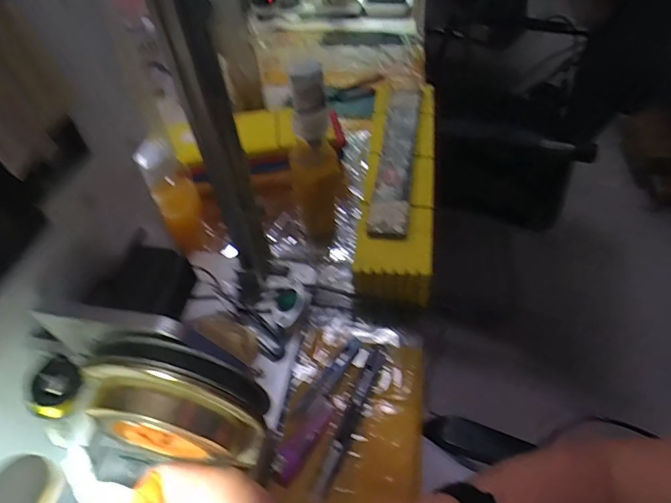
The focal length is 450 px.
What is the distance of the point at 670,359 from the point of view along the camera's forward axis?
142.3 cm

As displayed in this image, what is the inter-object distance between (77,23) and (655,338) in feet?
5.449

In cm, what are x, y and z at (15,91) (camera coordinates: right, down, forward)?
(-18.7, -9.3, 25.5)

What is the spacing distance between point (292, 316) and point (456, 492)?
21.4 centimetres

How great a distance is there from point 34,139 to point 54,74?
0.045m

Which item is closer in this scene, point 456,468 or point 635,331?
point 456,468

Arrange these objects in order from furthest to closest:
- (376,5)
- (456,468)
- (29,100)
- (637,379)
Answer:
(637,379), (376,5), (456,468), (29,100)

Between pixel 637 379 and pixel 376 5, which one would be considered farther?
pixel 637 379

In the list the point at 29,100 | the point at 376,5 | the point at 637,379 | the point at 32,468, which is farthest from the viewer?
the point at 637,379

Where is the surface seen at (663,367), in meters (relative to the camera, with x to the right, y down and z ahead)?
(1.015, 0.360, 1.434)

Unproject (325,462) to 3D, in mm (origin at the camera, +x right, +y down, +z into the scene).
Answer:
(-9, 186, 392)

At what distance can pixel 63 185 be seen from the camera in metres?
0.299

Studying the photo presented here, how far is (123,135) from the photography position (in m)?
0.367

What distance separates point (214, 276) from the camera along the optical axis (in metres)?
0.512

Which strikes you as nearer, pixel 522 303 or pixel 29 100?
pixel 29 100

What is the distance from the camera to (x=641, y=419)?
1.484 metres

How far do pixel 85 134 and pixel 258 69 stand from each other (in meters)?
0.446

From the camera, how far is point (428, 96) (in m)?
0.674

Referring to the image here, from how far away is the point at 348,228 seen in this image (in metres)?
0.602

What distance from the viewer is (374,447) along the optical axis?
397 mm

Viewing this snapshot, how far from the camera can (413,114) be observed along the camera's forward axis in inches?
24.58

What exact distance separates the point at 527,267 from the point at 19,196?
131.8 cm

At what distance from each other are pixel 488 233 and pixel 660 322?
62.8cm
